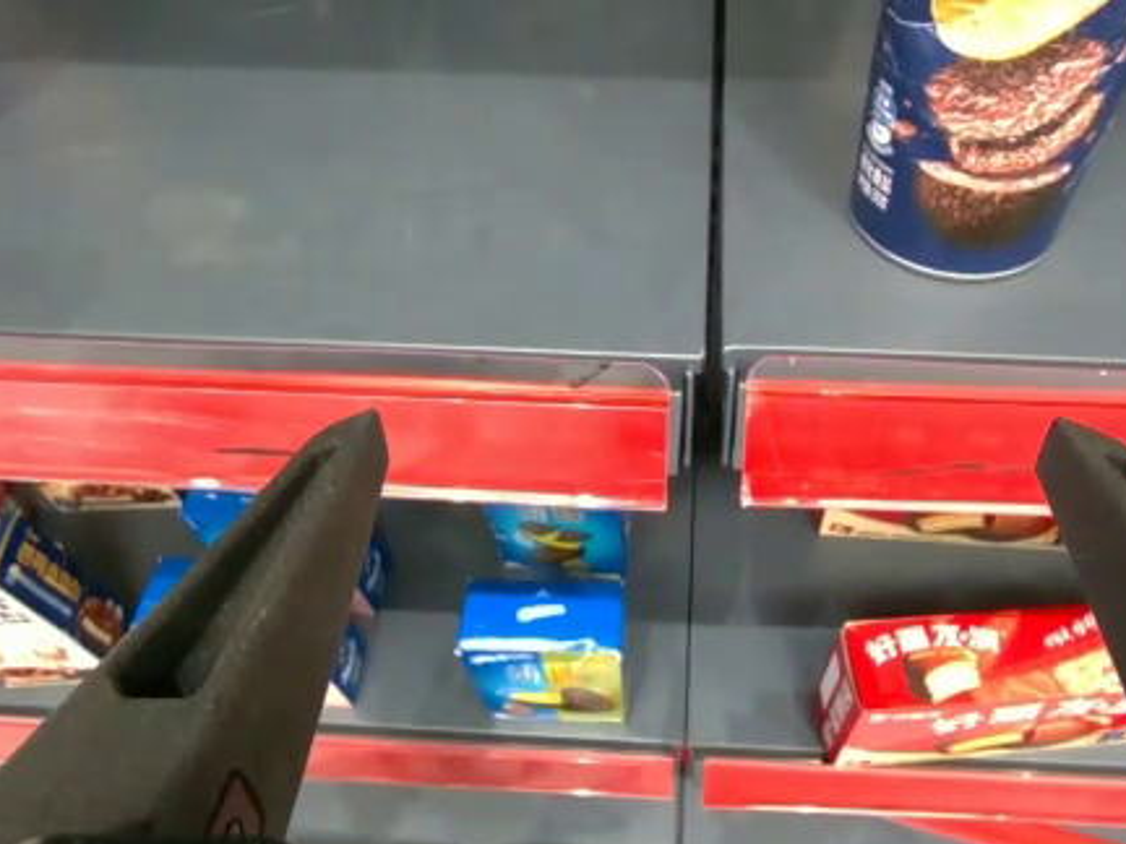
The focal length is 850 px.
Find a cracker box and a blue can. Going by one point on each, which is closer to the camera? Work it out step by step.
Cracker box: pixel (950, 686), depth ≈ 49.9 cm
Blue can: pixel (1002, 74), depth ≈ 21.1 cm
Compare the depths: 21.1 < 49.9
Closer to the camera: blue can
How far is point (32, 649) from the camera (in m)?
0.577
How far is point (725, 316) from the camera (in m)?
0.261
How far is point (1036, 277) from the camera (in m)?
0.267
